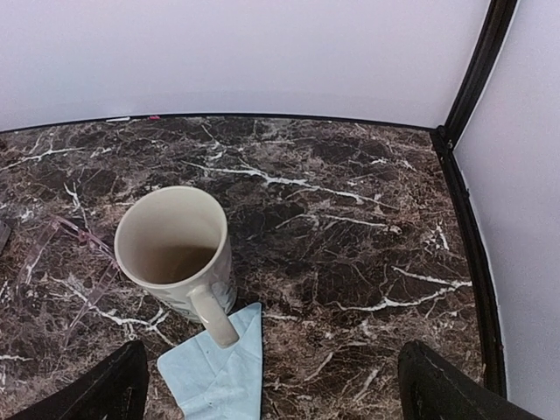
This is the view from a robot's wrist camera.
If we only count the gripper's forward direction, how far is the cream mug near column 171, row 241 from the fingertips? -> Something like 17.3 centimetres.
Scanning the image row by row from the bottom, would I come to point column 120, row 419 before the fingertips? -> Yes.
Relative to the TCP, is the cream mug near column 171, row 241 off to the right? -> No
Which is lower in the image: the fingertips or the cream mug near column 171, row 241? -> In the image, the fingertips appear lower than the cream mug near column 171, row 241.
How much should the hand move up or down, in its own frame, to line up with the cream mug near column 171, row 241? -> Go 5.7 centimetres down.
